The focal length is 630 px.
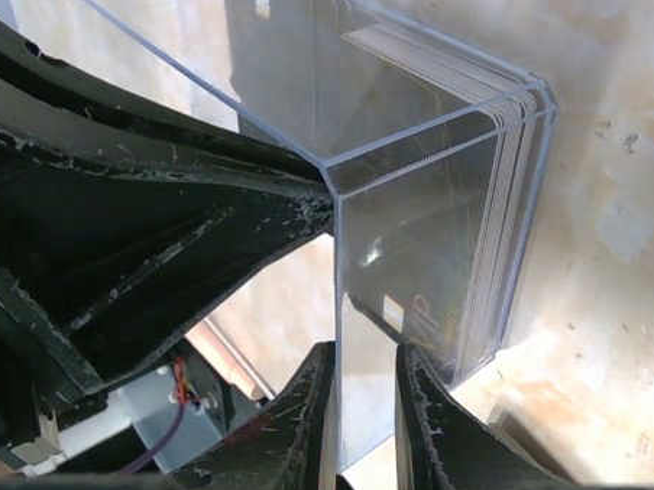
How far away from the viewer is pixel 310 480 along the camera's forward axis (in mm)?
75

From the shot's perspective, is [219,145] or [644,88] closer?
[644,88]

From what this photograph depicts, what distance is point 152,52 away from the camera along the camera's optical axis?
1.067 ft

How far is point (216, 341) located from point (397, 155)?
0.315 metres

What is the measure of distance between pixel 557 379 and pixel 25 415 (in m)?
0.133

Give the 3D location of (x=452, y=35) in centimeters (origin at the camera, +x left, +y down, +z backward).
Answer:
(-3.1, -5.2, -15.5)

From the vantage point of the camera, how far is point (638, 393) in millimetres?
147

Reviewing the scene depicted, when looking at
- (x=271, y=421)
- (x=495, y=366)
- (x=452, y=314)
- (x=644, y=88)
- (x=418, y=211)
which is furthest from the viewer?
(x=495, y=366)

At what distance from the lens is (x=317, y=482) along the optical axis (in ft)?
0.256

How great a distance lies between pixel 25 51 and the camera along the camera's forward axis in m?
0.146

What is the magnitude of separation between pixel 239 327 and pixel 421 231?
26.9 cm

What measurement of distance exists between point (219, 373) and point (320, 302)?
0.195 meters

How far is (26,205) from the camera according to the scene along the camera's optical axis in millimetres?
125

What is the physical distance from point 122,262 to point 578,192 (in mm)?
105

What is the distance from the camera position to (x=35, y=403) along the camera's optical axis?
14.0 cm

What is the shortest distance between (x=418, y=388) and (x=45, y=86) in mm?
105

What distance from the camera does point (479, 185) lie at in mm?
142

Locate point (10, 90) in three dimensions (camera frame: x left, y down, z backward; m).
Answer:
(0.058, -0.028, -0.121)

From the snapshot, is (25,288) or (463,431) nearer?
(463,431)

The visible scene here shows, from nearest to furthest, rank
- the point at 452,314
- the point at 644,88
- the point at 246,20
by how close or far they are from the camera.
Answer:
the point at 644,88 → the point at 452,314 → the point at 246,20

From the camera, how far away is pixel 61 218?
0.131m

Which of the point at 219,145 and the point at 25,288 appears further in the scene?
the point at 219,145

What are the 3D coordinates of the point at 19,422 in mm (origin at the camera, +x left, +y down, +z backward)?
(65, 38, -137)
